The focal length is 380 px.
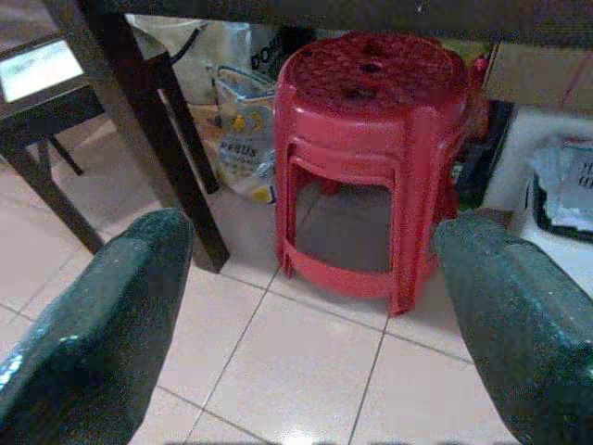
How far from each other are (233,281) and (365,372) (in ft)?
1.206

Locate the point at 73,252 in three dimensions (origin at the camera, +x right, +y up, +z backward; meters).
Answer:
(-0.614, -0.096, -1.017)

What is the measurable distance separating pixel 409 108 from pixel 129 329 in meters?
0.506

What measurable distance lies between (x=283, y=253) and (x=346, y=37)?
460mm

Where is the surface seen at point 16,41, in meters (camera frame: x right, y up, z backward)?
(-0.799, 0.499, -1.057)

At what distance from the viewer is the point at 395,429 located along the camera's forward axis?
2.226 ft

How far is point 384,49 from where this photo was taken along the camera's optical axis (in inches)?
24.42

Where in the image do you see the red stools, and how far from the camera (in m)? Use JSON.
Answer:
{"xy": [371, 158], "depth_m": 0.535}

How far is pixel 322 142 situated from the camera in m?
0.548

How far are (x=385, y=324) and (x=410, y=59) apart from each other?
0.526m

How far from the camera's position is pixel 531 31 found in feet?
0.922

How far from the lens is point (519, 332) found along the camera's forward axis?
66mm

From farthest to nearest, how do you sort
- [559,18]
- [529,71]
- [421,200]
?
[529,71] → [421,200] → [559,18]

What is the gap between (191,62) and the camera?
104.3 cm

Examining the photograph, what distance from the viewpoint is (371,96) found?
534 millimetres

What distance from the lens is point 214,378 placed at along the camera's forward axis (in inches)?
30.49

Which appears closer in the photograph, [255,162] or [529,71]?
[529,71]

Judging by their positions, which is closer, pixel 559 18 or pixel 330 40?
pixel 559 18
